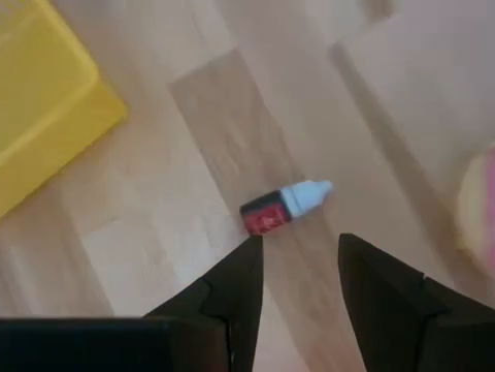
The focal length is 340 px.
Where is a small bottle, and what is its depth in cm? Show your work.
Location: (273, 210)
Opposite edges: (245, 223), (330, 182)
Apparent size = sqrt((330 - 245)^2 + (223 - 182)^2) = 94 px
Real size: about 5.1 cm
Depth = focal length * real size / apparent size = 340 * 5.1 / 94 = 18.4 cm
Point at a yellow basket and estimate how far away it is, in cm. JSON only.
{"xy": [30, 103], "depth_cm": 19.3}
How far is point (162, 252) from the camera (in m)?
0.189
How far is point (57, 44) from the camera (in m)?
0.193
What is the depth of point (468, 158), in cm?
17.8
